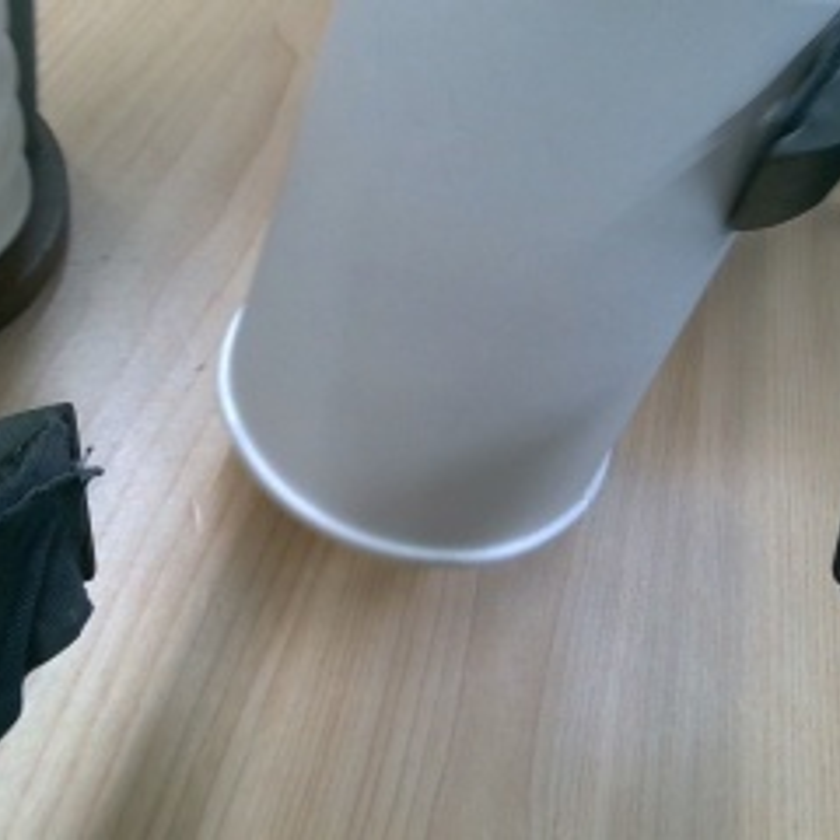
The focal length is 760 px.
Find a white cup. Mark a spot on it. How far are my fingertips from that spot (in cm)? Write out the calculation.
Where the fingertips would meet: pixel (452, 433), depth ≈ 11.2 cm
White cup: pixel (502, 236), depth ≈ 9.8 cm
Forward = object depth - fingertip depth = 9.8 - 11.2 = -1.4 cm
Right of the fingertips ≈ 0.5 cm
Down from the fingertips ≈ -2.6 cm
Total distance = sqrt(forward^2 + right^2 + down^2) = sqrt((-1.4)^2 + 0.5^2 + (-2.6)^2) = 3.0 cm
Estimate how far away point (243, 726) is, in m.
0.155
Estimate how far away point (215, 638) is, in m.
0.162
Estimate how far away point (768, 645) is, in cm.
20.0
